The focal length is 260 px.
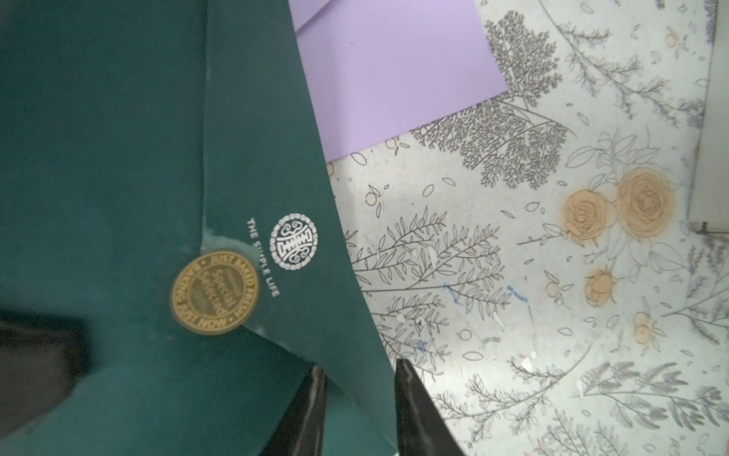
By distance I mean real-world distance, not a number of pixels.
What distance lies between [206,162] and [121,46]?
30mm

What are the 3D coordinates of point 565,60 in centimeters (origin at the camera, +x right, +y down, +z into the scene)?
(11.5, -8.8, 14.3)

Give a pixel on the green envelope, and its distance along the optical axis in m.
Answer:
[118, 158], 0.064 m

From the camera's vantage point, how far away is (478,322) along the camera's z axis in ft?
0.44

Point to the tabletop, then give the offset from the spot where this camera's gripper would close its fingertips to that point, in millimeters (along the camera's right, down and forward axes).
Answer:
(513,315), offset (81, -7, 42)

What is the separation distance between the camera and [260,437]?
0.09m

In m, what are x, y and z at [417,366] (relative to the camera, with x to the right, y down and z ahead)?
(0.029, 0.065, 0.129)

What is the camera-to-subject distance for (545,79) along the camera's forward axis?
14.1cm

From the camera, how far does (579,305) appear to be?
0.468ft

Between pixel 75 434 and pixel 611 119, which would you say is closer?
pixel 75 434

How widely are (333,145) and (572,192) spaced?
0.440ft

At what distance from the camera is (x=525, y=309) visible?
0.14 meters

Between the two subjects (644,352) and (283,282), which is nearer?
(283,282)

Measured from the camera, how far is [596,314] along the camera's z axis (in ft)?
0.47

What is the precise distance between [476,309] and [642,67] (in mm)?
166

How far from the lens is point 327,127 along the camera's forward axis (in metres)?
0.12

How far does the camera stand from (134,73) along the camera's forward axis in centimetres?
6.4

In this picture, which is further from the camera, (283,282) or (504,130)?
(504,130)

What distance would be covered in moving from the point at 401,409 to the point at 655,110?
212mm
